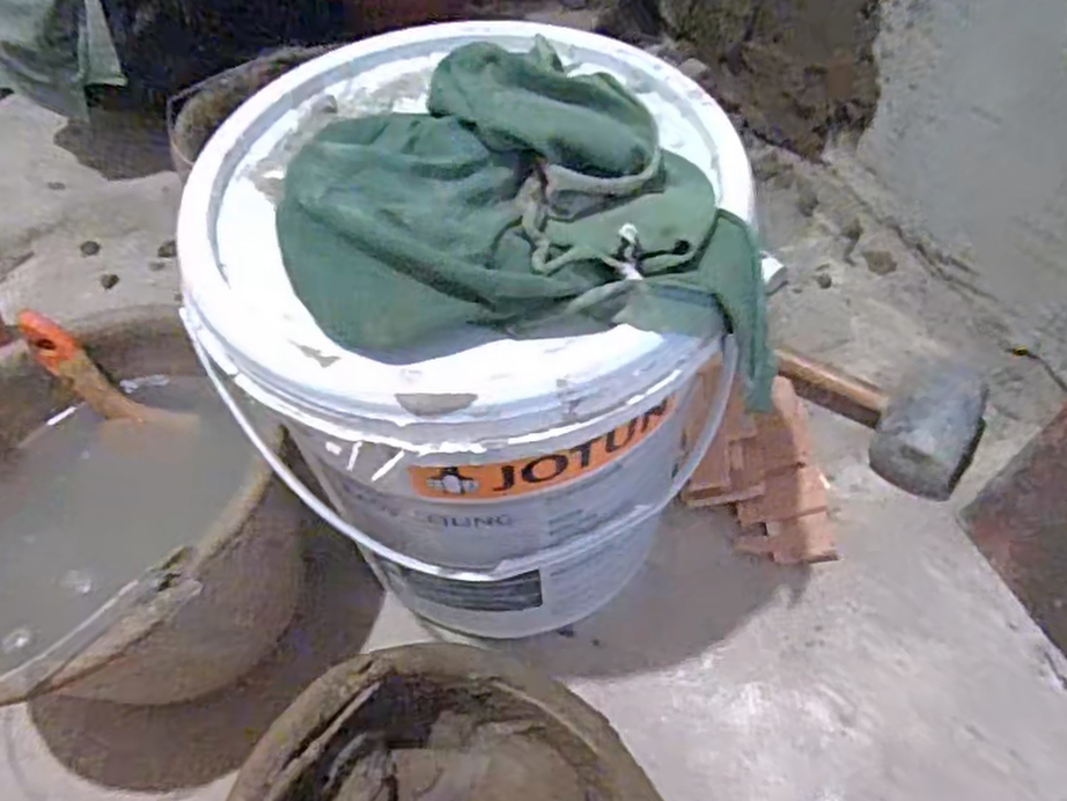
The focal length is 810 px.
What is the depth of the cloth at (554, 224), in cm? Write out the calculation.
Edge pixels: (282, 182), (759, 250)
True size ≈ 23.5 cm
Size in pixels = √((759 - 282)² + (250 - 182)²) = 482 px
Depth = focal length × true size / size in pixels = 810 × 23.5 / 482 = 39.5 cm
